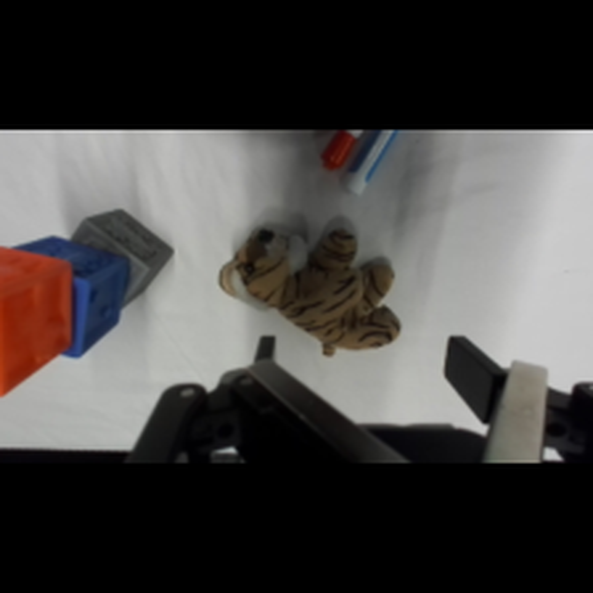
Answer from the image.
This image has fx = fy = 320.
Which of the point at (493, 263) and the grey block at (128, 247) is at the greater distance from the camera?
[A] the grey block at (128, 247) [B] the point at (493, 263)
[B] the point at (493, 263)

which is nearer, the point at (154, 329) or the point at (403, 176)
[A] the point at (154, 329) [B] the point at (403, 176)
[B] the point at (403, 176)

From the point at (493, 263), how far is the point at (403, 176)?
[A] 4.6 inches [B] 2.4 inches
[A] 4.6 inches

